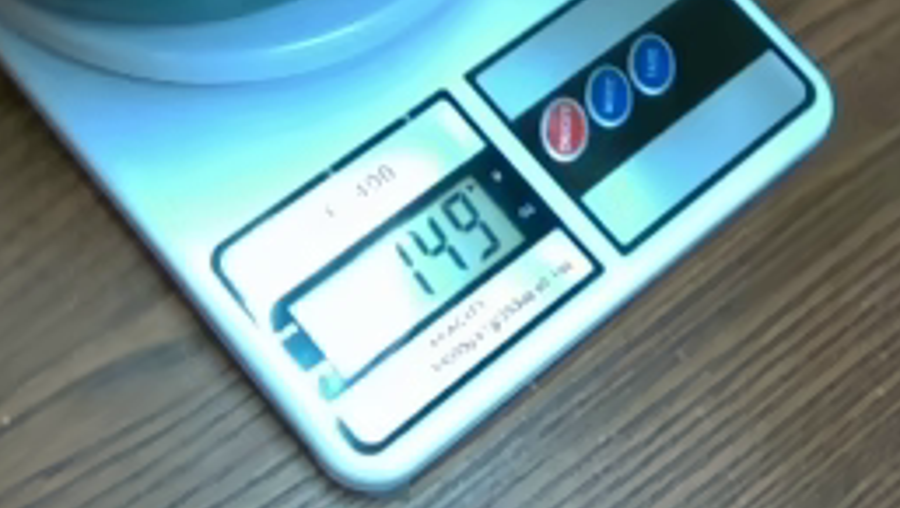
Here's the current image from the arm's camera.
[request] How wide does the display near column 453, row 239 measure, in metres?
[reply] 0.021 m.
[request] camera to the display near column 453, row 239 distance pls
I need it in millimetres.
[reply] 249 mm.
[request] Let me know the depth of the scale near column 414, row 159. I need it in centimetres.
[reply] 25.4 cm.
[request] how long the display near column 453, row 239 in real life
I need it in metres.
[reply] 0.051 m.
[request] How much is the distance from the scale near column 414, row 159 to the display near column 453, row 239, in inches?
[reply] 0.8 in.
